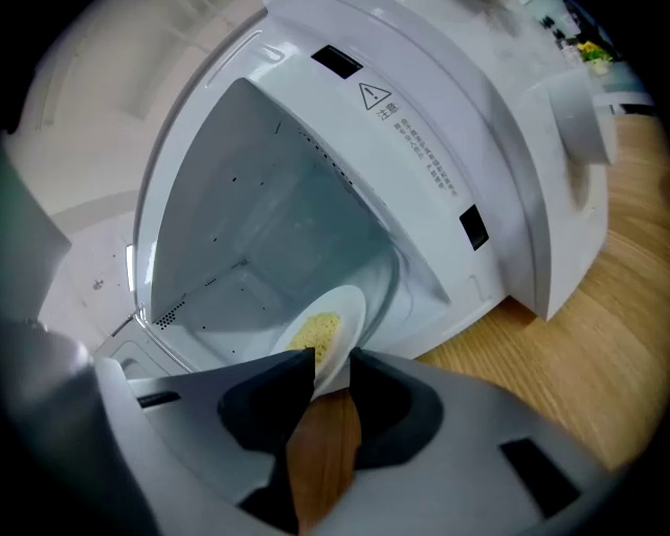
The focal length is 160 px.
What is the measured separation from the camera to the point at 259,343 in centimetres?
28.1

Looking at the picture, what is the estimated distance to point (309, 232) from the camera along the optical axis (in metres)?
0.34

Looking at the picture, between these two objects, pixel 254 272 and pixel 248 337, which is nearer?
pixel 248 337

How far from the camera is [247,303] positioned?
0.33 meters

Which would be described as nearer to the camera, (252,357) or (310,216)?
(252,357)

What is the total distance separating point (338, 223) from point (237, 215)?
19.8 cm

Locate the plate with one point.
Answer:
(324, 331)

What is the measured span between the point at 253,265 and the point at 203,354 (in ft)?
0.79

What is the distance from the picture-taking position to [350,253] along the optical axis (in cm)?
34.4

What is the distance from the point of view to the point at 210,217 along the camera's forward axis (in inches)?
6.79

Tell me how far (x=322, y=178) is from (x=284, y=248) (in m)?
0.18

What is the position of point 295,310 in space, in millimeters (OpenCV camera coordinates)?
(-90, 98, 371)

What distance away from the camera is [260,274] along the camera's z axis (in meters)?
0.38

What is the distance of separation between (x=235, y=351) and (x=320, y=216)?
31.4 centimetres

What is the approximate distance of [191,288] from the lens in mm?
223

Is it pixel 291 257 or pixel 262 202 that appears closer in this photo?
pixel 262 202

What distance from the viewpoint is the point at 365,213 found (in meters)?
0.31

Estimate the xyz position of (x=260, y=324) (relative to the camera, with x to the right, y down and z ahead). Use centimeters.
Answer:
(-16.1, 11.9, 32.1)
